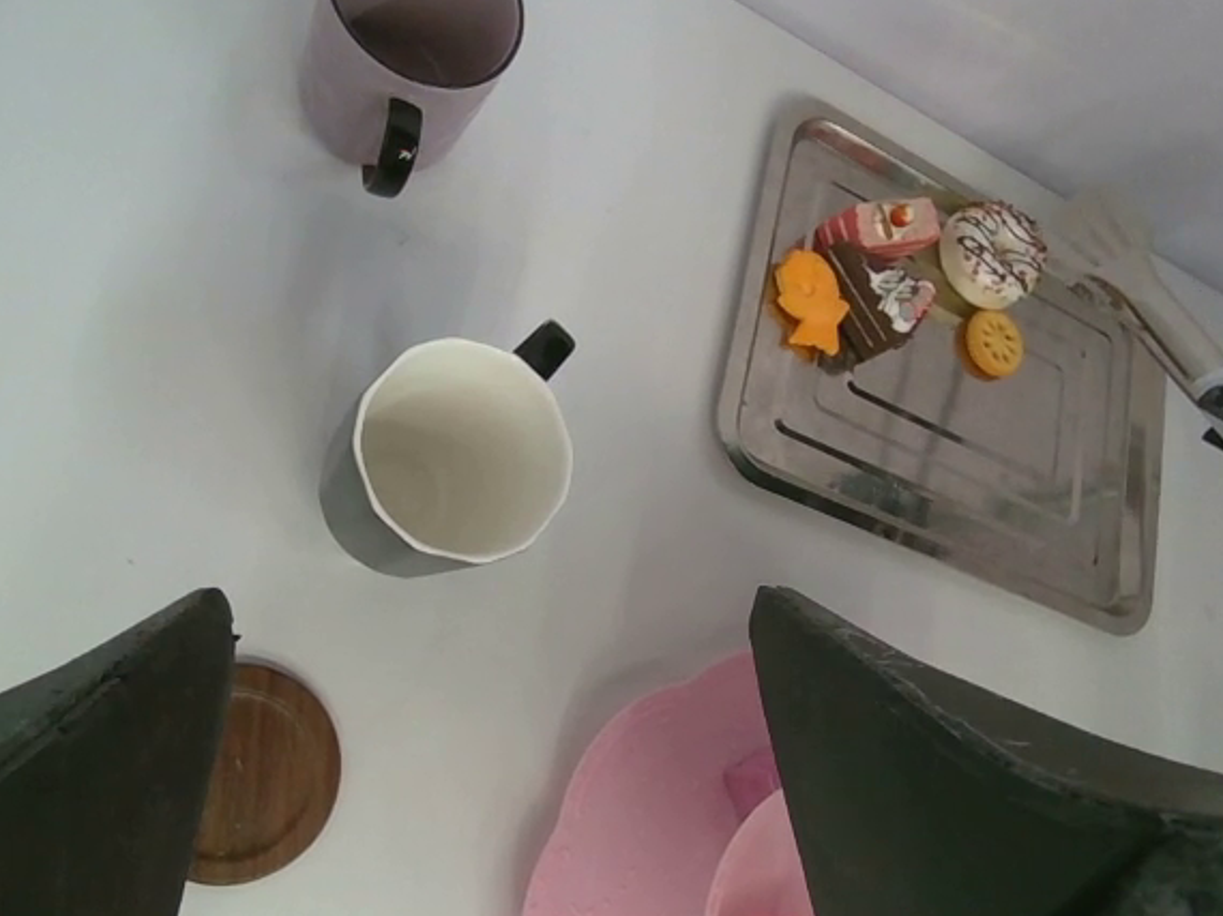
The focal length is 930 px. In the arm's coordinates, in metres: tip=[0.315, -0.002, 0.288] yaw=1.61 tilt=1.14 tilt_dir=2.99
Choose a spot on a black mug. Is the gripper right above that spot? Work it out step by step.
Black mug: pixel (458, 455)
Spot straight below the gripper: (267, 671)
Gap right in the image: about 0.075 m
Gap up in the image: about 0.094 m
Image right, in the arm's axes = (cos(yaw), sin(yaw)) = (cos(1.61), sin(1.61)) = (-0.039, 0.999)
Image up, in the arm's axes = (-sin(yaw), cos(yaw)) = (-0.999, -0.039)
Move = gap right * image right + gap up * image up = 0.075 * (-0.039, 0.999) + 0.094 * (-0.999, -0.039) = (-0.097, 0.071) m
Target = tip + move = (0.315, -0.002) + (-0.097, 0.071) = (0.218, 0.069) m
Distance to move = sqrt((-0.097)^2 + 0.071^2) = 0.120 m
Lined up (within 0.02 m)? 0.120 >= 0.02, so no
